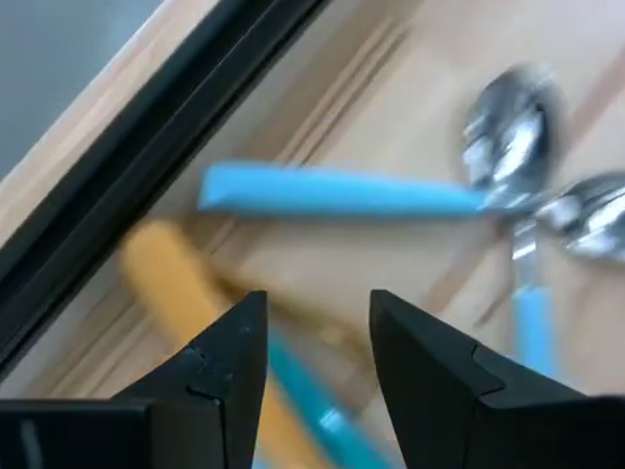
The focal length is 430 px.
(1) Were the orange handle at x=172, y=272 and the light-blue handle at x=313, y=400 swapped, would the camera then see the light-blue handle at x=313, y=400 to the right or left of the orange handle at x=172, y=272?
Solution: left
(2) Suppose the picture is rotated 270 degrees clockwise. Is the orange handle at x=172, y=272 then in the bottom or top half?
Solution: bottom
